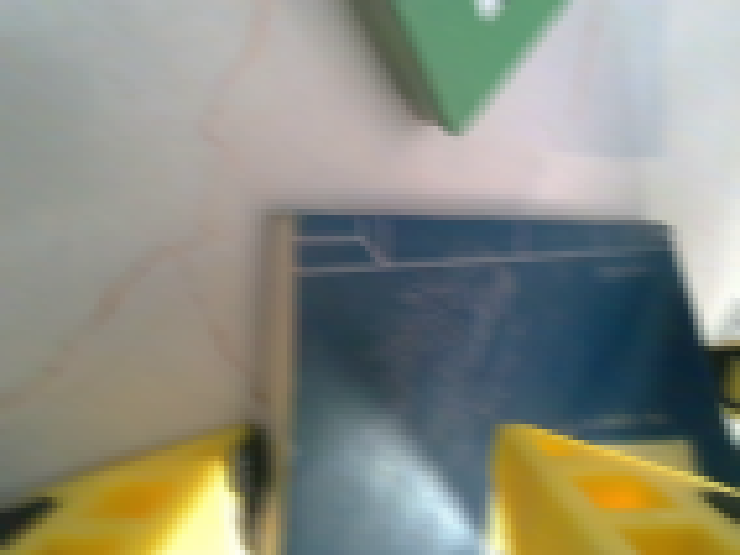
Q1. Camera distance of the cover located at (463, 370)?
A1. 119mm

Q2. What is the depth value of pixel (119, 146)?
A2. 64mm

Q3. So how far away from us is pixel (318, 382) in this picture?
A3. 90mm

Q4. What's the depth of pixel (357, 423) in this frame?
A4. 100mm

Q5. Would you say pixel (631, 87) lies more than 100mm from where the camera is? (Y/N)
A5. Y

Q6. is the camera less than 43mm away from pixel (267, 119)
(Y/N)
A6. N

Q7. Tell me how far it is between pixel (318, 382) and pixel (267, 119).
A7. 50mm

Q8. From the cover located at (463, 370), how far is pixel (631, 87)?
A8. 121mm

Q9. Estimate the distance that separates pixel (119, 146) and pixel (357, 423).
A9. 70mm

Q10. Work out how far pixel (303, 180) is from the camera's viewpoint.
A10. 84mm

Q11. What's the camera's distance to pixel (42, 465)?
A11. 67mm

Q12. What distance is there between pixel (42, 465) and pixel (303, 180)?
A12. 61mm

